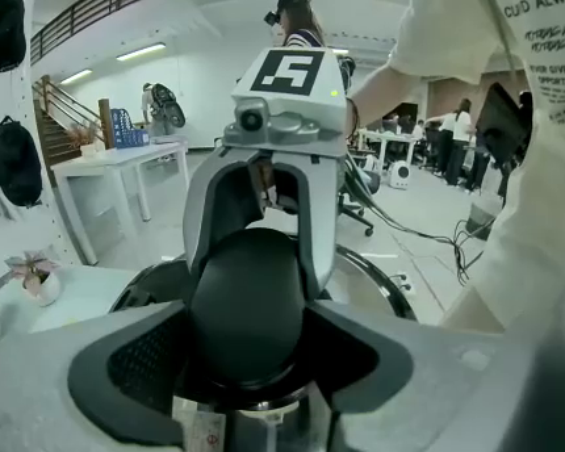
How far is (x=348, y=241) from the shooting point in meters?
1.633

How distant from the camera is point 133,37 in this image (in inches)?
84.81

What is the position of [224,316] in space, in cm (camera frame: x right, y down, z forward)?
(-2.3, 3.8, 7.7)

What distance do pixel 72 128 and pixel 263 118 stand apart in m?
1.393

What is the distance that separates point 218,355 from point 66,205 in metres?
1.465

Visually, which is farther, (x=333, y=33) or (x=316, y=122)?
(x=333, y=33)

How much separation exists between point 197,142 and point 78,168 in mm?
3380

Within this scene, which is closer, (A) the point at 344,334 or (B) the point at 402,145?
(A) the point at 344,334

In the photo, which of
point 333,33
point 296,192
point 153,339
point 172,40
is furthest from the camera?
point 333,33

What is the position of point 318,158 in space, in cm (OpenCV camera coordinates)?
(2.7, -4.9, 14.2)

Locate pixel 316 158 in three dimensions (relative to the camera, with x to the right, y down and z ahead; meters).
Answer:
(0.026, -0.049, 0.143)

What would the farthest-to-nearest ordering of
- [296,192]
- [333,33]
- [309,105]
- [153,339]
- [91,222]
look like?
[333,33] → [91,222] → [296,192] → [309,105] → [153,339]

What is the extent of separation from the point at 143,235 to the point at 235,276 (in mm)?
1842

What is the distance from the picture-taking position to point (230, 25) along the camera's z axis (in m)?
2.573

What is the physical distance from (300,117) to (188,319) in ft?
0.510

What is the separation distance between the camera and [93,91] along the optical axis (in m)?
2.674

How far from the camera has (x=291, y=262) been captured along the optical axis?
0.350 feet

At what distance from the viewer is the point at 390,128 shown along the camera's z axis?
3.168 meters

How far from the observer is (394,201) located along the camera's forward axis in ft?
8.048

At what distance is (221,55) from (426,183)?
180.32 inches

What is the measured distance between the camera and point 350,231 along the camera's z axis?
175.8 cm

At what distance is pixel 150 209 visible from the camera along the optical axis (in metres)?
1.906

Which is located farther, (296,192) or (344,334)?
(296,192)
